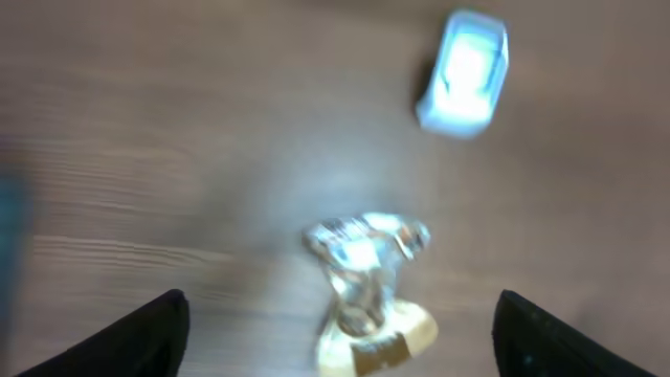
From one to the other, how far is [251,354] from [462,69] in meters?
0.463

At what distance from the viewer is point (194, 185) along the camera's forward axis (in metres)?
0.440

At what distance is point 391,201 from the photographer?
1.611 ft

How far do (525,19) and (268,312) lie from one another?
0.627m

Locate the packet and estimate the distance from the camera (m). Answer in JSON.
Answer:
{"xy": [366, 289], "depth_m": 0.433}

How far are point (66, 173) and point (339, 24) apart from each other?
16.43 inches

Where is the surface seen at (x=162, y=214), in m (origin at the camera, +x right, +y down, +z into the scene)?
(-0.219, 0.031, 0.428)

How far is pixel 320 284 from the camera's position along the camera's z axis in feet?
1.498

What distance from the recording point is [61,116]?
41.9 cm

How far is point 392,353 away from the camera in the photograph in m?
0.409

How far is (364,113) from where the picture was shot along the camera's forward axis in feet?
1.639

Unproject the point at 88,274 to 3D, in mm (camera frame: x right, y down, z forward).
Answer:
(-297, 102, 404)

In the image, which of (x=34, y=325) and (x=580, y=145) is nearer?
(x=34, y=325)

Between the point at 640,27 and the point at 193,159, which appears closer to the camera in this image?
the point at 193,159

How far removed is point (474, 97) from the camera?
464 millimetres

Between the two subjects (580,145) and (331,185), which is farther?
(580,145)

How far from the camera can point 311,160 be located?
1.558 feet

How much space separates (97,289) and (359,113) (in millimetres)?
406
